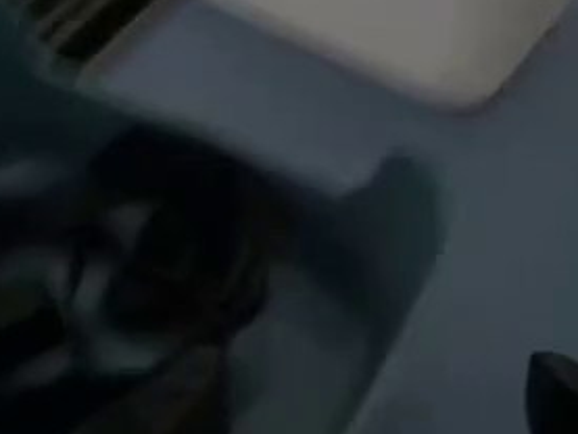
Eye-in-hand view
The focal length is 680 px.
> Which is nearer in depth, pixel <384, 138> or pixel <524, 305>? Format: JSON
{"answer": "pixel <524, 305>"}
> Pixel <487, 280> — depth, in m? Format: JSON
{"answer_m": 0.250}
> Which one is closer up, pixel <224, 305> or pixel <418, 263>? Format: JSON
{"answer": "pixel <418, 263>"}
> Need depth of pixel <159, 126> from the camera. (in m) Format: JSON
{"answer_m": 0.233}
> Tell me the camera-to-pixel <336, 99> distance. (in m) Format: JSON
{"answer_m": 0.315}
